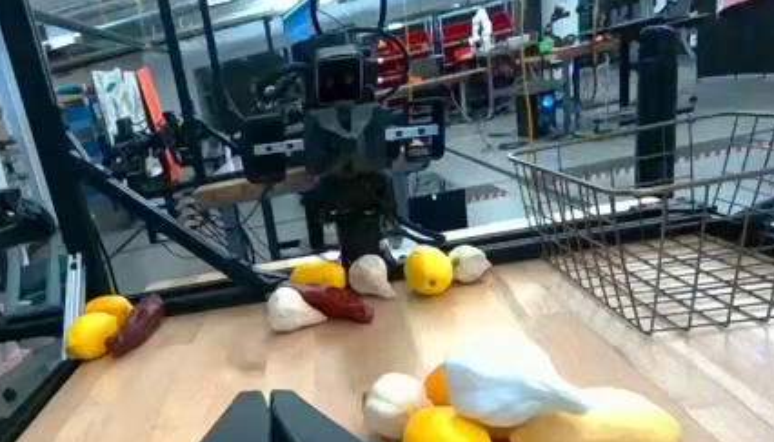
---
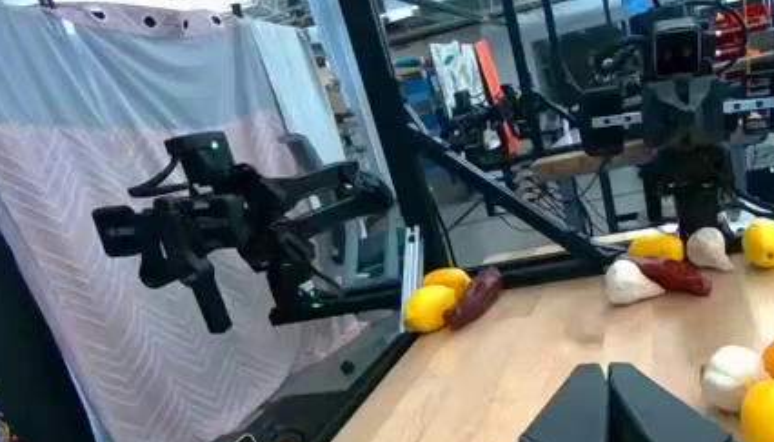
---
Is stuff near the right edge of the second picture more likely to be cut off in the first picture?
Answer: no
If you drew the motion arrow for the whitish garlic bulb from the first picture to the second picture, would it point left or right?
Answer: right
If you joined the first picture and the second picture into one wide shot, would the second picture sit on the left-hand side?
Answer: yes
